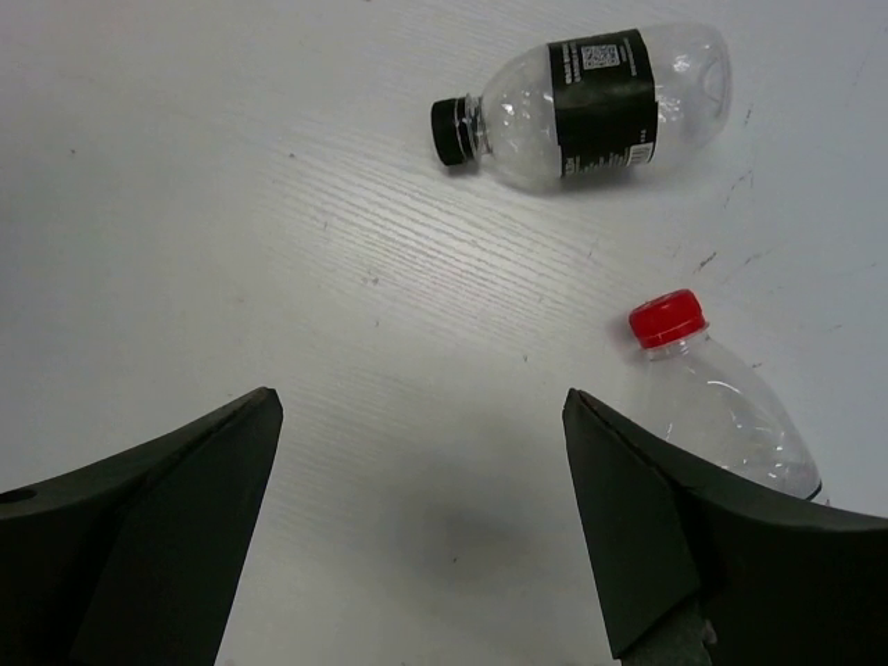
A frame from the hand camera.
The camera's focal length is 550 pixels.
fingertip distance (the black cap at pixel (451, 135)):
17 centimeters.
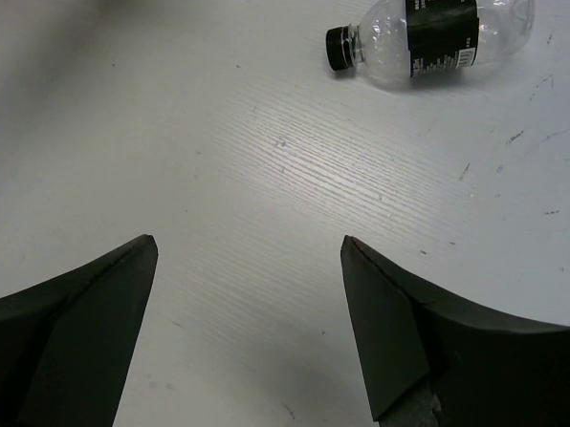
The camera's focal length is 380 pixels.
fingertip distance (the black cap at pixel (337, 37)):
21 centimeters.
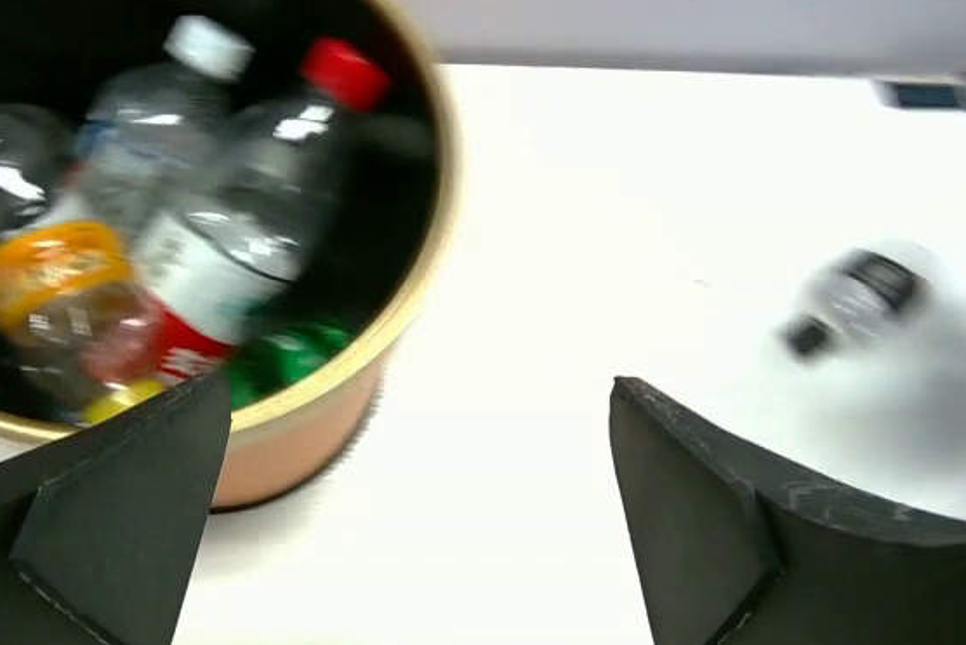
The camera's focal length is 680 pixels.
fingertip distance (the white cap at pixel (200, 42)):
25 centimeters.
